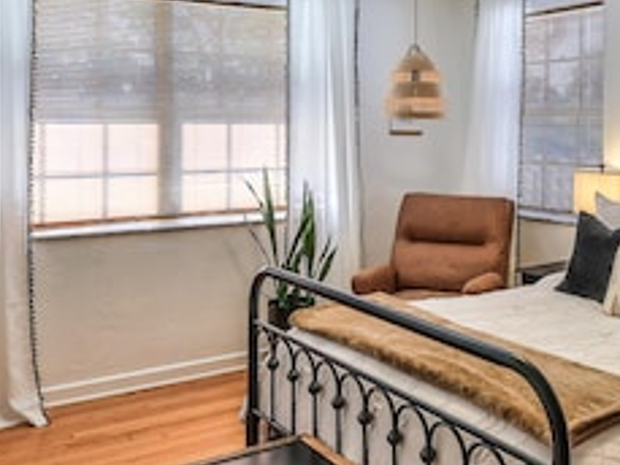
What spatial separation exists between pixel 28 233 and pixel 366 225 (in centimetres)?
201

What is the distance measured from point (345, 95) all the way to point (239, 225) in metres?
1.02

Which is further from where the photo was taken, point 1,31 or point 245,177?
point 245,177

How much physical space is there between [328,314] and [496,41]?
2745mm

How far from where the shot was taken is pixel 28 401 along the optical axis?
4432mm

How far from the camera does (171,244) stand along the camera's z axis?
4834mm

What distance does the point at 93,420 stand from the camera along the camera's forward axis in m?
4.40

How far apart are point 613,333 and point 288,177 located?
260 centimetres

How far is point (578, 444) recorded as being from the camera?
188 centimetres

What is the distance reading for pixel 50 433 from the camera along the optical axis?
427 cm

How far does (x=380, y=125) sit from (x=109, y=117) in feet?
5.51

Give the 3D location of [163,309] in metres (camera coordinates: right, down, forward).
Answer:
(-0.78, 0.41, 4.86)

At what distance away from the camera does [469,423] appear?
2.08 m

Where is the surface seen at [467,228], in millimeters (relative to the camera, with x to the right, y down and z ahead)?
(927, -23, 4696)

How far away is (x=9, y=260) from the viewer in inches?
172

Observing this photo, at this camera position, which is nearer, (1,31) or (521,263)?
(1,31)

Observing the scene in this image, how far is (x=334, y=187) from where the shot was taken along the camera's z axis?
5064 mm

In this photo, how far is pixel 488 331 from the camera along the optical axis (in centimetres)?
292

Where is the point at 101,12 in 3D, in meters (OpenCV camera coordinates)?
(-1.09, -1.20, 4.52)

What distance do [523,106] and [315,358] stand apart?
110 inches
